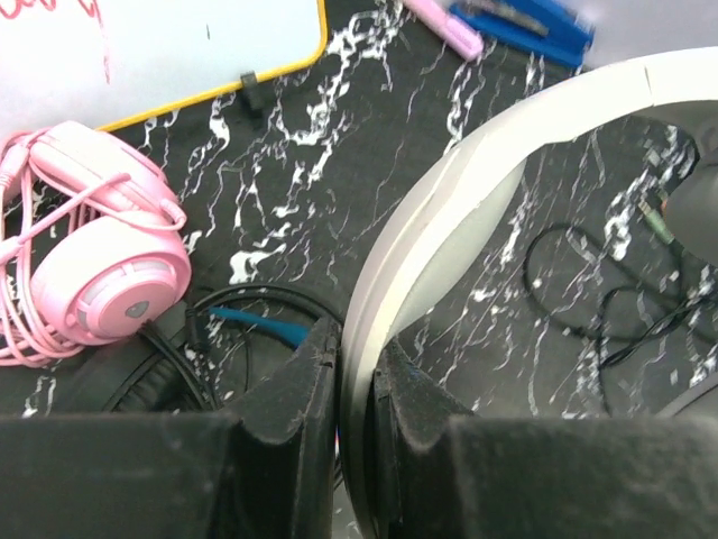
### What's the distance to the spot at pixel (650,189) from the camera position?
47.8 cm

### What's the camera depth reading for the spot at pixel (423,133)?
47.4 cm

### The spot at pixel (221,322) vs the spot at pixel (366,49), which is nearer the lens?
the spot at pixel (221,322)

